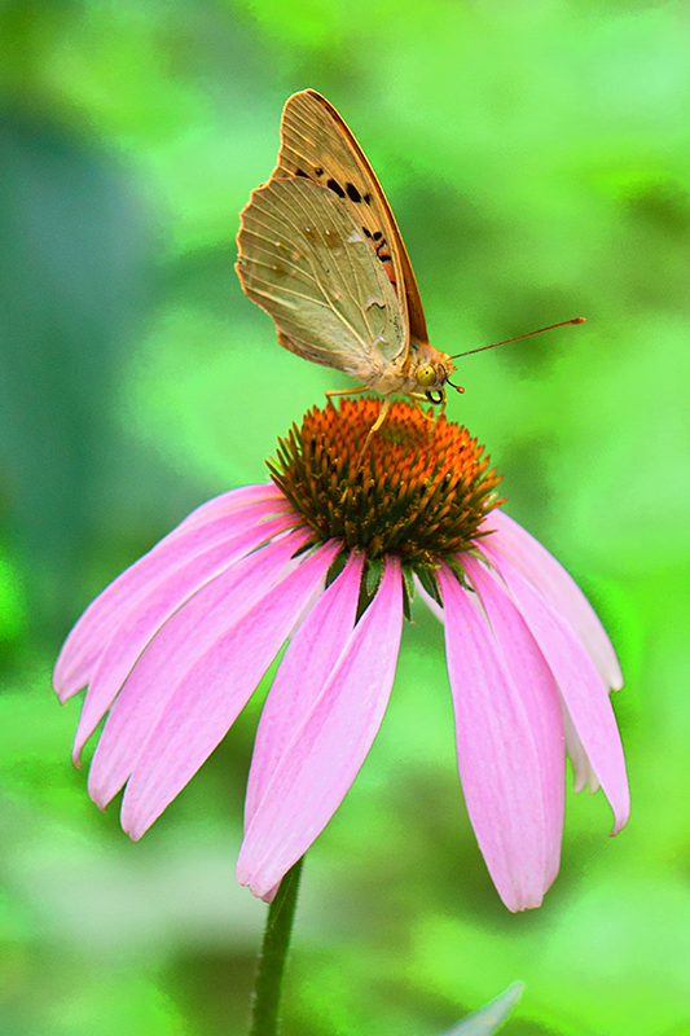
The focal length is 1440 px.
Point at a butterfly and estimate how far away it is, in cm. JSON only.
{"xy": [337, 263], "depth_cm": 20.2}
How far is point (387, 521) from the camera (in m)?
0.194
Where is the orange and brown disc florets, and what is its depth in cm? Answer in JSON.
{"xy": [387, 483], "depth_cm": 19.6}
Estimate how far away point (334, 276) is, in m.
0.203
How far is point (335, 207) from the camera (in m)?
0.196
